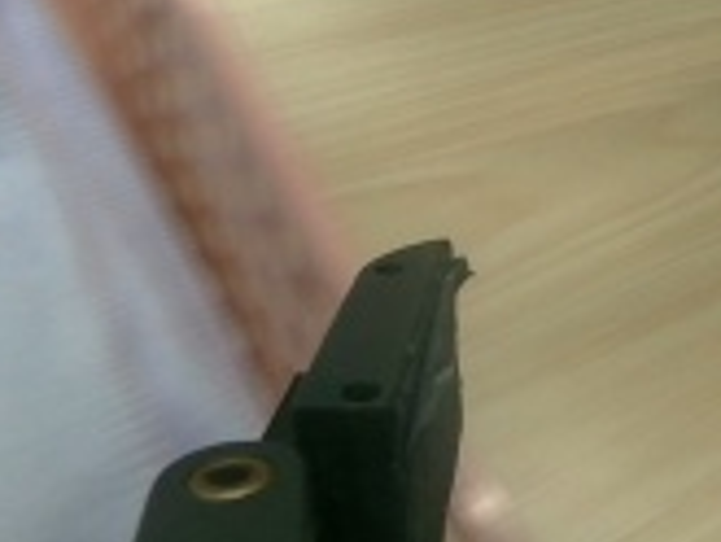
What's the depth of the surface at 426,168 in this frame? The depth is 0.281 m.
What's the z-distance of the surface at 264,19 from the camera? The camera is 0.312 m from the surface at 264,19.
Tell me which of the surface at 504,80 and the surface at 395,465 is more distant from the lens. Looks like the surface at 504,80.
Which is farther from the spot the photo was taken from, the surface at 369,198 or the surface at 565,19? The farther one is the surface at 565,19.
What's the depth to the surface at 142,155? I'd estimate 0.266 m.
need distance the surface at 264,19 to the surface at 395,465 Just about 0.258 m.
